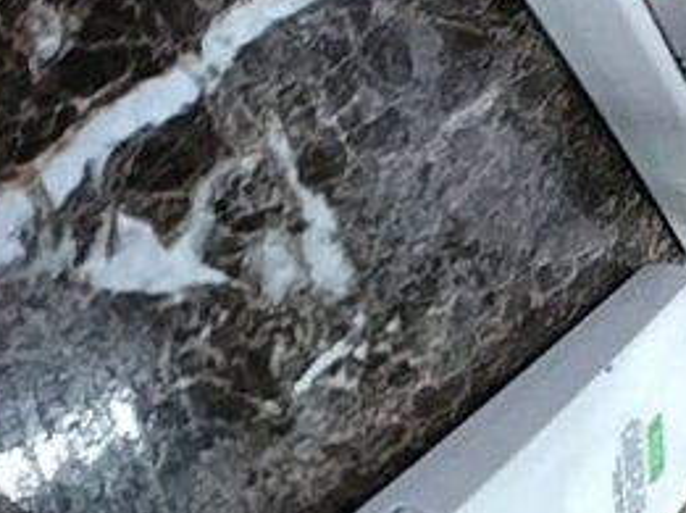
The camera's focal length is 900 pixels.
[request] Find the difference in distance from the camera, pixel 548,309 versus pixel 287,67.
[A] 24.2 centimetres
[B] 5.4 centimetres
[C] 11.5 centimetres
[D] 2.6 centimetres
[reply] B
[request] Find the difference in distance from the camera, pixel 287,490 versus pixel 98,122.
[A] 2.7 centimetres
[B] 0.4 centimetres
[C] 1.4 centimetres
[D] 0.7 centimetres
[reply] A
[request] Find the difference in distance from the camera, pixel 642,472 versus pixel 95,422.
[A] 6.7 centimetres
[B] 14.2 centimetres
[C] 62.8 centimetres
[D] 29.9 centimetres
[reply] A
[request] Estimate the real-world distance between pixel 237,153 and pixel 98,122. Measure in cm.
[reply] 2.1 centimetres
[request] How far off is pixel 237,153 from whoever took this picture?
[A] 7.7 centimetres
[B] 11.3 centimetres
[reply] B
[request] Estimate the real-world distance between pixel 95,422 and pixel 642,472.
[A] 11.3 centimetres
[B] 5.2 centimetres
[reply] A
